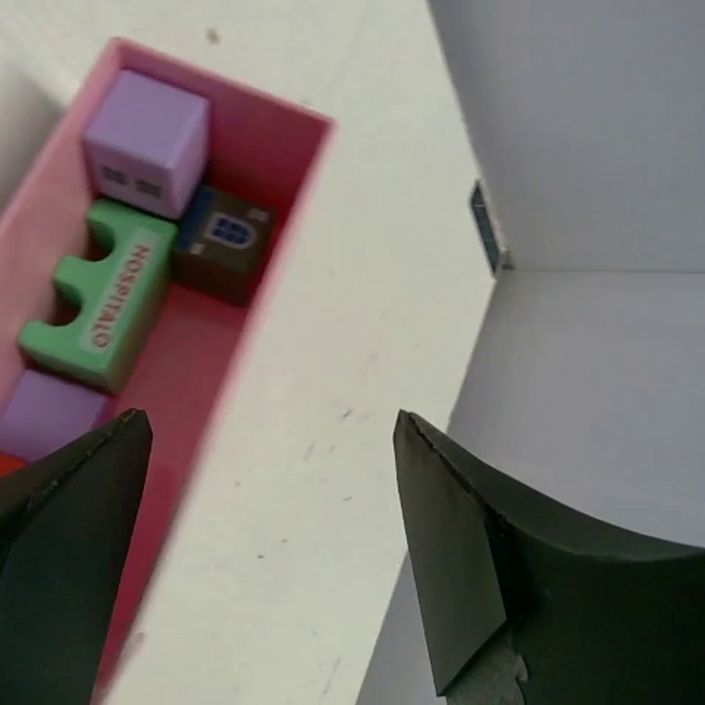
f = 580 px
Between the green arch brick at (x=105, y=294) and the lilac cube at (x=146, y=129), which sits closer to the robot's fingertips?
the green arch brick
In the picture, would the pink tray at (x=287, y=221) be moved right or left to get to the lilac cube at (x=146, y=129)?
left
